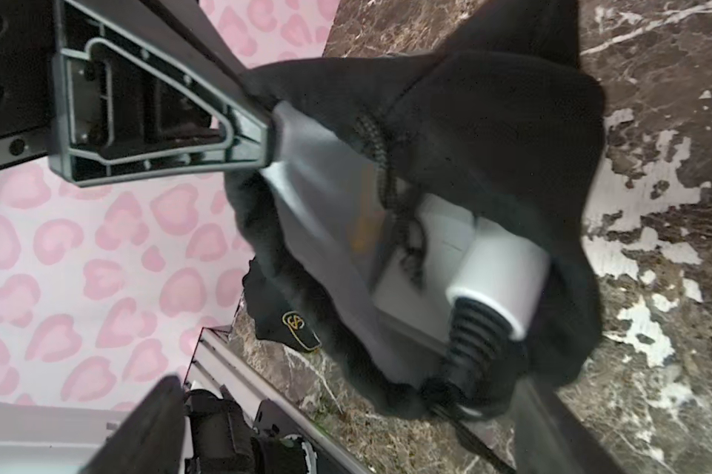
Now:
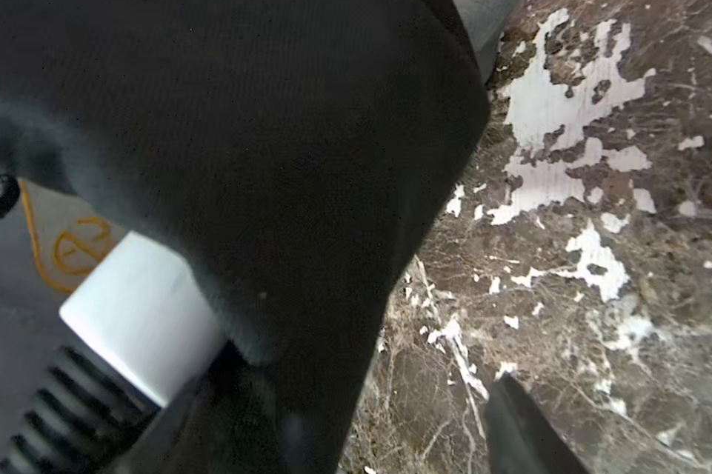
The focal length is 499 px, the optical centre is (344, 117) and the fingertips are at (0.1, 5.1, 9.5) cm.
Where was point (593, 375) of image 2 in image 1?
[635, 426]
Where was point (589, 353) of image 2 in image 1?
[633, 407]
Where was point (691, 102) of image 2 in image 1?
out of view
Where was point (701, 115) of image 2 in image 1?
out of view
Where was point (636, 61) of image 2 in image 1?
[693, 172]
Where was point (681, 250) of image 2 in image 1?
out of view
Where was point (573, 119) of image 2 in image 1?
[632, 208]
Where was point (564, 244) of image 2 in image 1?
[615, 312]
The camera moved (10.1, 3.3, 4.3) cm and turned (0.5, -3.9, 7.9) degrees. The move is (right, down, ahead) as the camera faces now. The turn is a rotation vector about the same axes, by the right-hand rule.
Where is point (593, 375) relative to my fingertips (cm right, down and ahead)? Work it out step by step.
Same point in image 1: (635, 426)
Lens distortion: small
With the camera's turn undone = (635, 426) rotated by (-0.5, 3.9, -7.9) degrees = (727, 399)
Shift in x = 727 - 593 = 134 px
Pixels from centre = 727 - 344 = 383 px
Depth = (focal length · move right - pixels from centre · move ahead) / shift = (499 · 10.1 - 383 · 4.3) / 134 = (5039.9 - 1646.9) / 134 = 3393 / 134 = 25.3 cm
Right of the camera ≈ 12.6 cm
Down from the camera ≈ 12.2 cm
From the fingertips = (right, down, depth) - fingertips = (12.6, 12.2, 25.3) - (0.1, 5.1, 9.5) = (12.5, 7.1, 15.8) cm
If I closed now, would that point be between the fingertips? no
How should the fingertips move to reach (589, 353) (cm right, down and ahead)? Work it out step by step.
Same point in image 1: (633, 407)
Lens distortion: small
With the camera's turn undone = (633, 407) rotated by (-0.5, 3.9, -7.9) degrees = (722, 379)
Shift in x = 722 - 589 = 133 px
Pixels from centre = 722 - 344 = 378 px
Depth = (focal length · move right - pixels from centre · move ahead) / shift = (499 · 10.1 - 378 · 4.3) / 133 = (5039.9 - 1625.4) / 133 = 3414.5 / 133 = 25.7 cm
Right of the camera ≈ 12.6 cm
Down from the camera ≈ 11.3 cm
From the fingertips = (right, down, depth) - fingertips = (12.6, 11.3, 25.7) - (0.1, 5.1, 9.5) = (12.5, 6.2, 16.2) cm
If I closed now, would that point be between the fingertips? no
